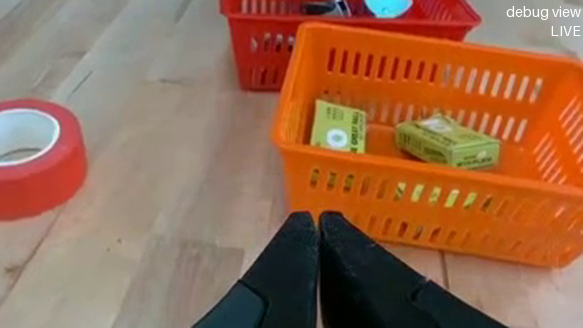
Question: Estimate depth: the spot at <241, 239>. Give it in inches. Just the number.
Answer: 9.7

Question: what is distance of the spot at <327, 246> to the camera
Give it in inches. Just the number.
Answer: 3.5

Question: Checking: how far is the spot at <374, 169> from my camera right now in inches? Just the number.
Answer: 8.3

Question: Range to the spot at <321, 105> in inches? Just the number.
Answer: 11.7

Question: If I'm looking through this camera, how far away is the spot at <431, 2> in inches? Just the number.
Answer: 14.3

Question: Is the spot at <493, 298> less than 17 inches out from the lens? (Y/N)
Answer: Y.

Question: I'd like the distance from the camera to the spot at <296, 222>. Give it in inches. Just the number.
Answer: 4.0

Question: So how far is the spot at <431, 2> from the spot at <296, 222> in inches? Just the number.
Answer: 11.9

